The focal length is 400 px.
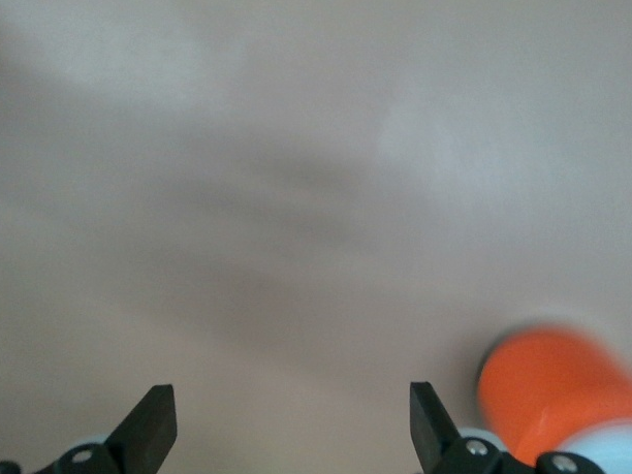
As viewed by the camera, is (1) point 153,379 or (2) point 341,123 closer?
(2) point 341,123

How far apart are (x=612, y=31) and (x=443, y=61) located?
185 millimetres

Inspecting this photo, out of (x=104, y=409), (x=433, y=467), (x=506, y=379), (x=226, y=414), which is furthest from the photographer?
(x=104, y=409)

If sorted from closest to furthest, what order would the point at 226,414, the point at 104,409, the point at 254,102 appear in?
the point at 254,102
the point at 226,414
the point at 104,409

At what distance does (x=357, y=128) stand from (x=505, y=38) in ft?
0.66

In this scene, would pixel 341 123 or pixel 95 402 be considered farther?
pixel 95 402

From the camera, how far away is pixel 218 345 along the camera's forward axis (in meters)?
0.63

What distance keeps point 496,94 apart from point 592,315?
31.4cm

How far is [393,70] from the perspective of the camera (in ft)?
1.65

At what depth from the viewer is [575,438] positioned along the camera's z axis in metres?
0.36

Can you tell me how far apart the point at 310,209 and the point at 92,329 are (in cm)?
43.5

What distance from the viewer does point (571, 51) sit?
46.1 cm

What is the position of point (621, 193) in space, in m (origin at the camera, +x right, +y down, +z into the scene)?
(0.374, -0.053, 0.482)

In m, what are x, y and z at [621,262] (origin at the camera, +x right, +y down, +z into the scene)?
(0.387, 0.033, 0.498)

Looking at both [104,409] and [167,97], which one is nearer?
[167,97]

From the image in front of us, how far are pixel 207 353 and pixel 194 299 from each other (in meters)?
0.09

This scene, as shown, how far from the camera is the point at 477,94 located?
489 mm

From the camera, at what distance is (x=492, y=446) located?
104mm

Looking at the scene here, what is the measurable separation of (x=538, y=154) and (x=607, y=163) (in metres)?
0.08

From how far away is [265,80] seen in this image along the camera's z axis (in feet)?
1.75

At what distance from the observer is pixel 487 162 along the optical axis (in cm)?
50.3

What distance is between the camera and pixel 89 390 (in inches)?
27.70

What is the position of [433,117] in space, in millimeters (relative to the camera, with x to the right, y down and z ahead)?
(148, -151, 505)
